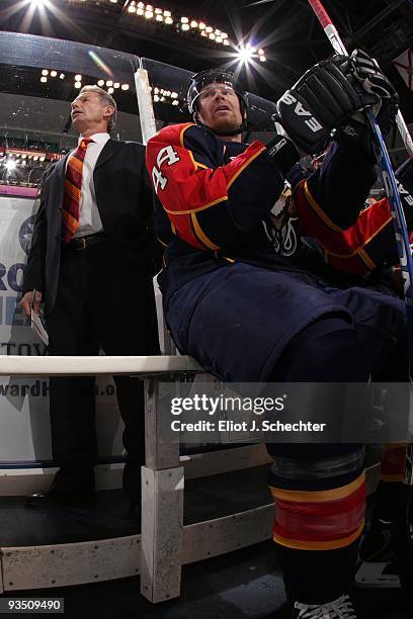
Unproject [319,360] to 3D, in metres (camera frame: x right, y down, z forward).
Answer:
(0.20, 0.09, 0.94)

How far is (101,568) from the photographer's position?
1391 mm

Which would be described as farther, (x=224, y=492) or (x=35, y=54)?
(x=35, y=54)

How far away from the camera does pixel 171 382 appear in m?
1.32

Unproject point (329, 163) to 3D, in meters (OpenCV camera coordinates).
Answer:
(0.31, -0.37, 1.36)

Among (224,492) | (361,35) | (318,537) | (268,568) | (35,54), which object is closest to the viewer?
(318,537)

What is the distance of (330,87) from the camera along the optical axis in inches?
43.1

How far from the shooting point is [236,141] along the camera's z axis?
4.83 feet

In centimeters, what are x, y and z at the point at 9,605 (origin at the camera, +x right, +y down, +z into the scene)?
(-44, 66, 121)

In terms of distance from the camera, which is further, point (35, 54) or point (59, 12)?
point (59, 12)

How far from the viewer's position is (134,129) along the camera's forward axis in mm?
2582

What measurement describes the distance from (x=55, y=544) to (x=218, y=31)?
24.4 feet

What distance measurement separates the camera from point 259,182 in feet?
3.62

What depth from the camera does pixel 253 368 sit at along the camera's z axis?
0.96 meters

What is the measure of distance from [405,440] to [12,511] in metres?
1.26

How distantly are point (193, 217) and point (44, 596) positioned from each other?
1.00 meters

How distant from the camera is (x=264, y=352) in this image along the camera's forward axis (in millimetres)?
949

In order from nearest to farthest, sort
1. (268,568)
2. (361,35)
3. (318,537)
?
(318,537)
(268,568)
(361,35)

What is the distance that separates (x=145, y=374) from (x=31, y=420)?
978 millimetres

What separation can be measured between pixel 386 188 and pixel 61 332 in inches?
47.4

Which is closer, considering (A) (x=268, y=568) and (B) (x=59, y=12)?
(A) (x=268, y=568)

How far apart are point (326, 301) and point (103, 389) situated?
1.33 m

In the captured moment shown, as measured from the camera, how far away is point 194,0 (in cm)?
717
